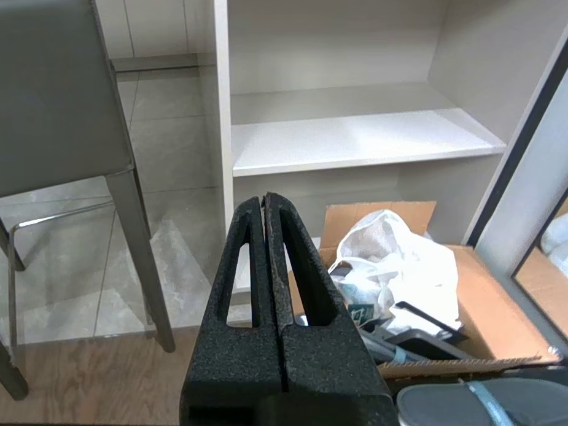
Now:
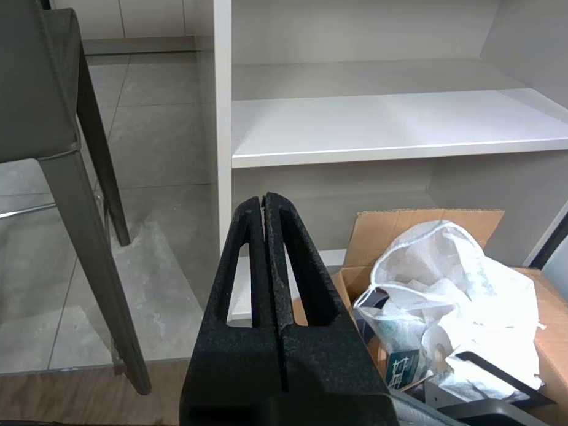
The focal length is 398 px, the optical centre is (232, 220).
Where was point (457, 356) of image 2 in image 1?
[396, 305]
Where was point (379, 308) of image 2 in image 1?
[343, 275]
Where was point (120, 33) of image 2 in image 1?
[129, 53]
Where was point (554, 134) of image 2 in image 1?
[467, 144]
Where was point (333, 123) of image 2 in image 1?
[306, 141]
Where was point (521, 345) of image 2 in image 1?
[446, 298]
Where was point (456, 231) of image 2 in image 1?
[392, 216]
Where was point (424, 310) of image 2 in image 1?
[379, 277]
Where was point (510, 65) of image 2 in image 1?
[446, 89]
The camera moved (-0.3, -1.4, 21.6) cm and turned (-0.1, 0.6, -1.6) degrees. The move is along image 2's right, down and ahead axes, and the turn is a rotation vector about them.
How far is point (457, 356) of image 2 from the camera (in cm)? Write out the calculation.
Same point in image 1: (396, 305)
Lens distortion: small
Without the rotation = (396, 305) rotated by (0.1, -0.6, 1.6) degrees = (389, 308)
Shift in x = 389 - 457 = -68 px
Pixels from centre = 389 - 232 = 157 px
Depth = (focal length × move right - pixels from centre × move ahead) / shift = (398 × (-0.3) - 157 × 21.6) / (-68) = (-119.4 - 3391.2) / (-68) = -3510.6 / (-68) = 51.6 cm
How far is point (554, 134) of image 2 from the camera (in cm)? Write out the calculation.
Same point in image 1: (467, 144)
Lens distortion: small
Without the rotation = (467, 144) rotated by (0.1, -0.6, 1.6) degrees = (464, 150)
Shift in x = 464 - 554 = -90 px
Pixels from centre = 464 - 232 = 232 px
Depth = (focal length × move right - pixels from centre × move ahead) / shift = (398 × (-0.3) - 232 × 21.6) / (-90) = (-119.4 - 5011.2) / (-90) = -5130.6 / (-90) = 57.0 cm
